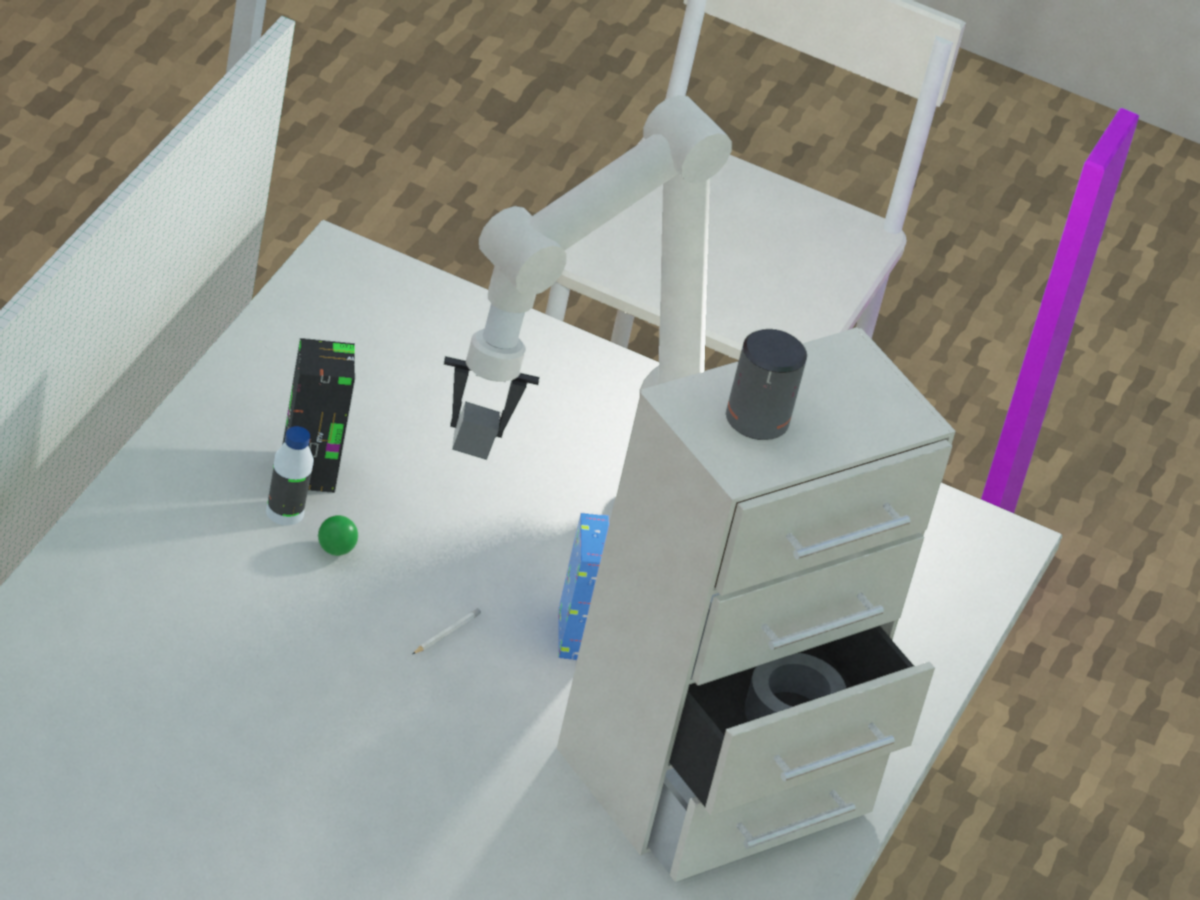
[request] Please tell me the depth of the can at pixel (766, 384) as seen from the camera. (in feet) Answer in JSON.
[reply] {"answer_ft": 16.2}
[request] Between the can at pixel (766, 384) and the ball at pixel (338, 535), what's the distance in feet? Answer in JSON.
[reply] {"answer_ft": 2.7}
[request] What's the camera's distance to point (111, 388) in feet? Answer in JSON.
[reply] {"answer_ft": 19.2}
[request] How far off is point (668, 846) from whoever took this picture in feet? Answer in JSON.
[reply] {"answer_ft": 17.3}
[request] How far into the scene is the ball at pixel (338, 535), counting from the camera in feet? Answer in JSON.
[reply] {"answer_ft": 18.3}
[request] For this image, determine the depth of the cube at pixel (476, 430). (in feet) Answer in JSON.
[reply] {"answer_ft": 17.7}
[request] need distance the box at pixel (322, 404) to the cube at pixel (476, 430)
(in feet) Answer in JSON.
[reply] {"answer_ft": 0.9}
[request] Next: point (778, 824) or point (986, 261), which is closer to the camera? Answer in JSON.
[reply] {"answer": "point (778, 824)"}
